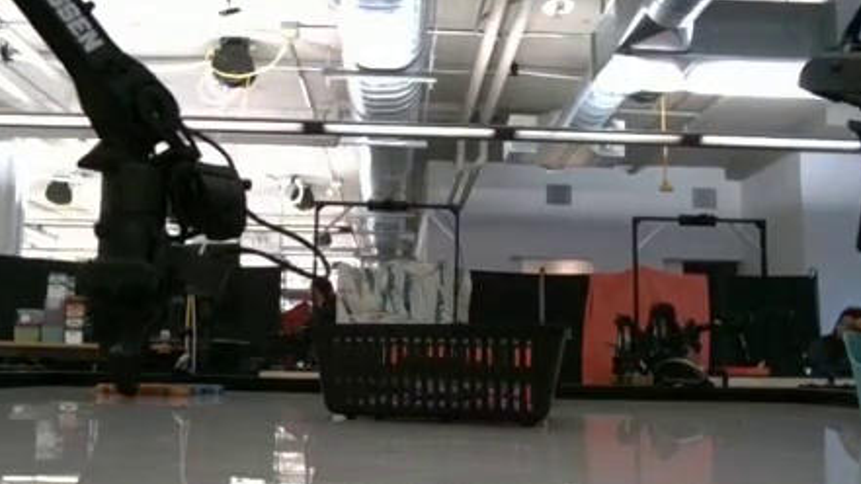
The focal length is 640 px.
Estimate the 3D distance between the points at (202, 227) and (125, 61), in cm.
15.9
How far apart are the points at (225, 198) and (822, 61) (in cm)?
49.1
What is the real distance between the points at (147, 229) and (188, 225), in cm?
5.2
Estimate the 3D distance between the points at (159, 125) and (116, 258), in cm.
14.9
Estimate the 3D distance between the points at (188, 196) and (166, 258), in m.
0.075
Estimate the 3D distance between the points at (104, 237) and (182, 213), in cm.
7.9
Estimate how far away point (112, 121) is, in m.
0.566
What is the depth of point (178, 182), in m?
0.605
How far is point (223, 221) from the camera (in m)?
0.625
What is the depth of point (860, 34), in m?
0.385
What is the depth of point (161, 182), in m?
0.580
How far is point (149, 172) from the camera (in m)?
0.570
